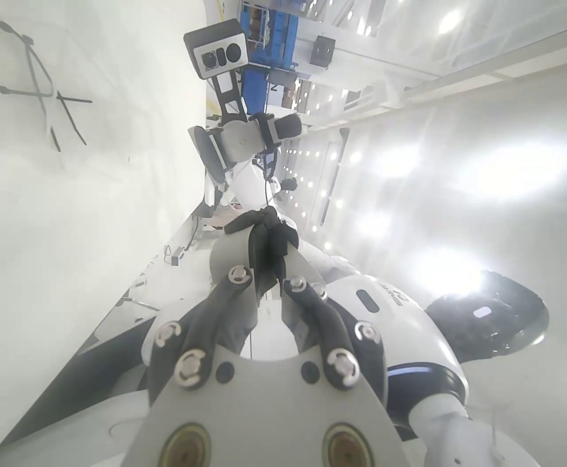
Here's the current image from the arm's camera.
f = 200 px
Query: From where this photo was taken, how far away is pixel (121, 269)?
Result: About 1.0 feet
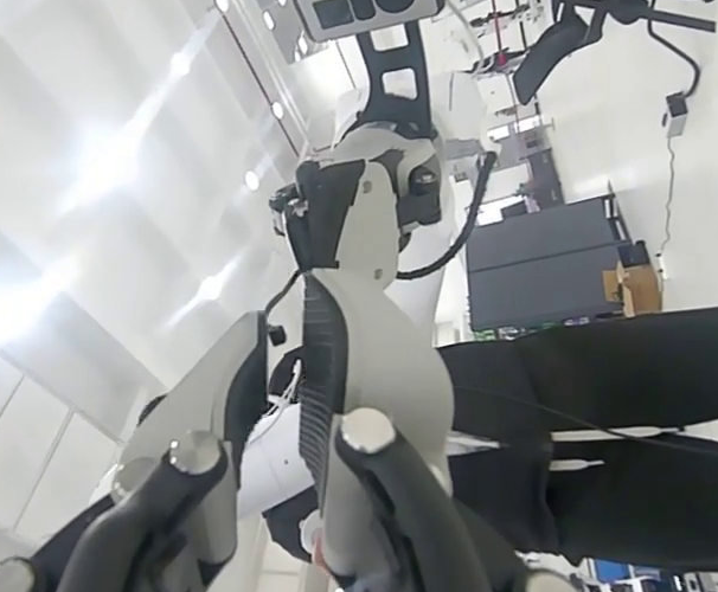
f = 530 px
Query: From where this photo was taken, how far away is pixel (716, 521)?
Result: About 2.4 feet
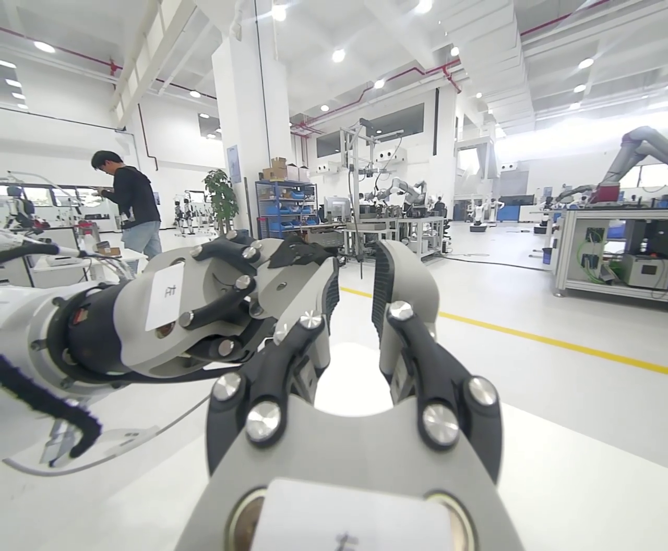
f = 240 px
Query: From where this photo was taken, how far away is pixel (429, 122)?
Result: About 20.0 feet
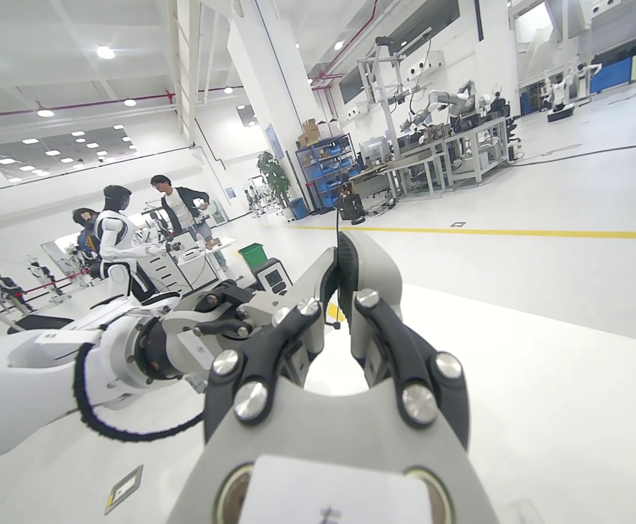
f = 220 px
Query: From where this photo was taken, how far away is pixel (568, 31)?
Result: About 14.1 feet
